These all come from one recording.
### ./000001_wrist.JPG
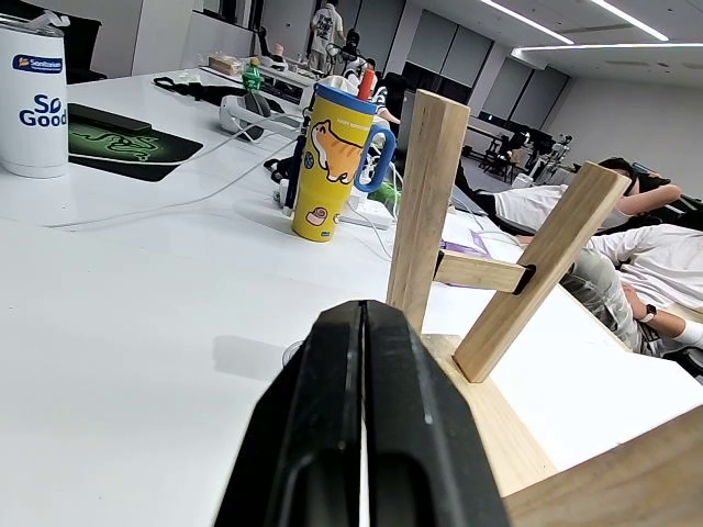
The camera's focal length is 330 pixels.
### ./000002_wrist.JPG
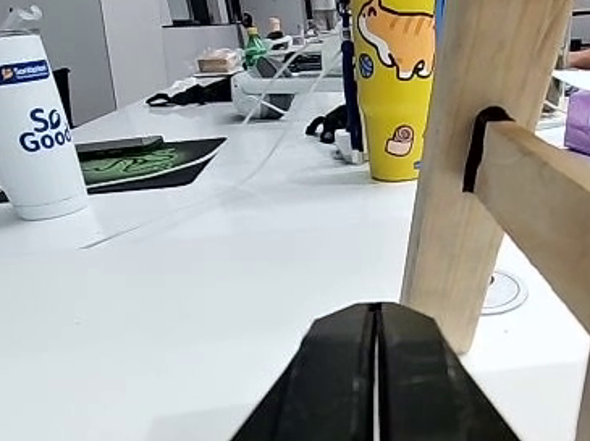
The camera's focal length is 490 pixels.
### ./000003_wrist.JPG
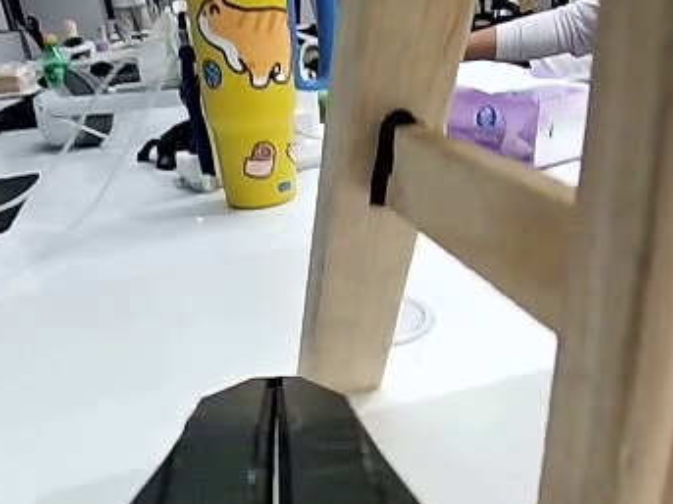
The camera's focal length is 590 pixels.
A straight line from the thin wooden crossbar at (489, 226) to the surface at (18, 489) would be 199 millimetres long.
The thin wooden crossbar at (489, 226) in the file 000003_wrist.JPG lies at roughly 132 millimetres from the camera.
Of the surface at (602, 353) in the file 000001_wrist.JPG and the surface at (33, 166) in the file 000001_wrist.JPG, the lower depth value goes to the surface at (33, 166) in the file 000001_wrist.JPG.
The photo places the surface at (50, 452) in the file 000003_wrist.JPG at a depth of 231 millimetres.
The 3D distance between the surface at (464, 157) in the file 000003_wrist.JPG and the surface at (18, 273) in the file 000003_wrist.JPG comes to 404 millimetres.
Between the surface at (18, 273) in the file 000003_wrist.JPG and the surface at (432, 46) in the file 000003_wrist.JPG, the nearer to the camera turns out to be the surface at (432, 46) in the file 000003_wrist.JPG.
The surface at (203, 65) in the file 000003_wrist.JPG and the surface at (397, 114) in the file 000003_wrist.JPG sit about 373 millimetres from each other.
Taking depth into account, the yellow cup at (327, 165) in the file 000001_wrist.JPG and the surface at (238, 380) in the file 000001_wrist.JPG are 314 millimetres apart.
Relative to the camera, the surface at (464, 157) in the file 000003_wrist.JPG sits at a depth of 146 millimetres.
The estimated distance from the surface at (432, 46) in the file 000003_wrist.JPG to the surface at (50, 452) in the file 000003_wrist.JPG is 209 millimetres.
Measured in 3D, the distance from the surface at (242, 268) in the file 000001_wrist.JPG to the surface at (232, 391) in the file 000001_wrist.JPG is 181 millimetres.
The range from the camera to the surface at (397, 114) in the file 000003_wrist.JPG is 189 millimetres.
